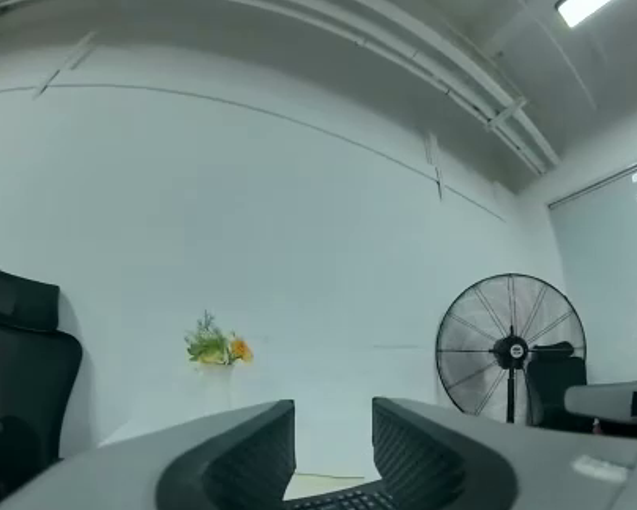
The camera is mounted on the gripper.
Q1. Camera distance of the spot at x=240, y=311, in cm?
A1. 78.1 cm.

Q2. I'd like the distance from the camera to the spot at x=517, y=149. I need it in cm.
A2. About 164.6 cm from the camera.

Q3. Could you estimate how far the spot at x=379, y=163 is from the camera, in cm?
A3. About 130.8 cm.

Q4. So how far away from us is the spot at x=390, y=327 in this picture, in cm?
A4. I'd say 98.2 cm.

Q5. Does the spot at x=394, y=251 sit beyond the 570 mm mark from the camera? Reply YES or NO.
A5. YES

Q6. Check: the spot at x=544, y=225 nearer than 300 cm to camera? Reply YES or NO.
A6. YES

